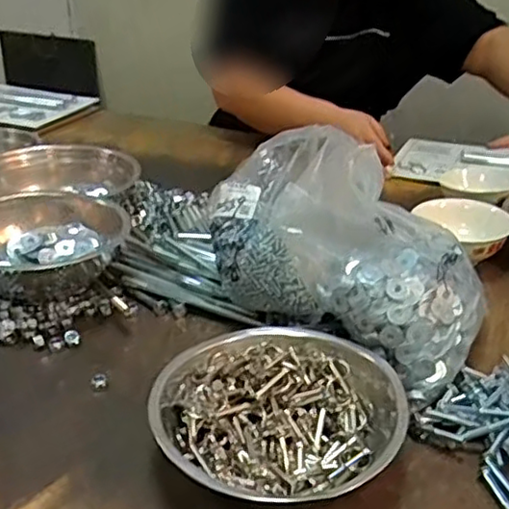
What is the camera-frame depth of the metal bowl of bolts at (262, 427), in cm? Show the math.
Edges: (148, 416), (410, 416)
True size across the view ≈ 23.5 cm
Size in pixels = 410 - 148 = 262 px
Focal length ≈ 660 px
Depth = focal length · true size / size in pixels = 660 · 23.5 / 262 = 59.2 cm
